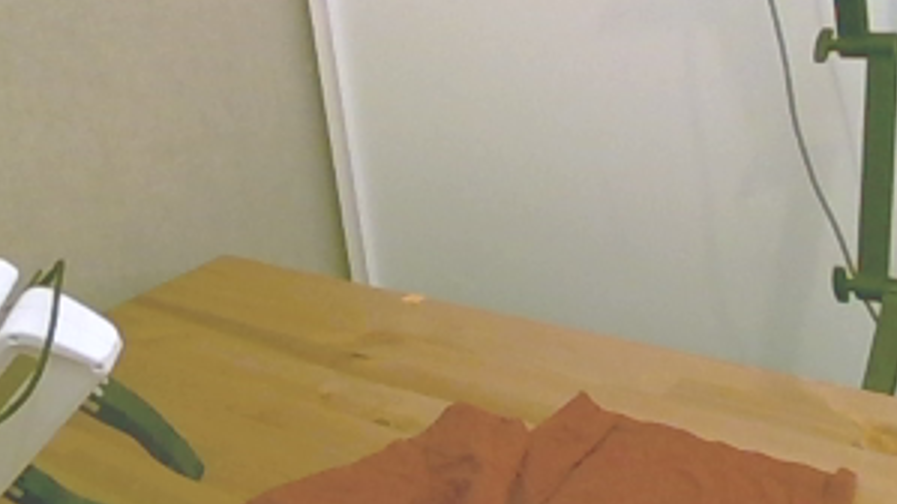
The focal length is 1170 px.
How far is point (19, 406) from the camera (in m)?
0.781
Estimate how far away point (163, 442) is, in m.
0.803
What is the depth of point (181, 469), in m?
0.804
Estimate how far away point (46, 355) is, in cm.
75.7
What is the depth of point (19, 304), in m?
0.757
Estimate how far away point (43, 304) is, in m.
0.761
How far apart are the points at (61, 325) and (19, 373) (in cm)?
5.0
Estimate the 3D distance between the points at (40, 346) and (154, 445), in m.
0.109
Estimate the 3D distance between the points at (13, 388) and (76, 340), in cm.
6.3
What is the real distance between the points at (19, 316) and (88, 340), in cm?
4.6
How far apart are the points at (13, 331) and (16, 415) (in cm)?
7.9
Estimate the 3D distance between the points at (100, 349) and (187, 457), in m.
0.111
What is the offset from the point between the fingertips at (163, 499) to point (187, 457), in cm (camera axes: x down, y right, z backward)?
-3.7, 2.1, 2.4
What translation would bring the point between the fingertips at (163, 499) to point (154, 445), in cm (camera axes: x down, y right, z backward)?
-5.0, 0.2, 4.1
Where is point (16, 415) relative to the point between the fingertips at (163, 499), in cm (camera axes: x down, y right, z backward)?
-7.2, -8.8, 5.1
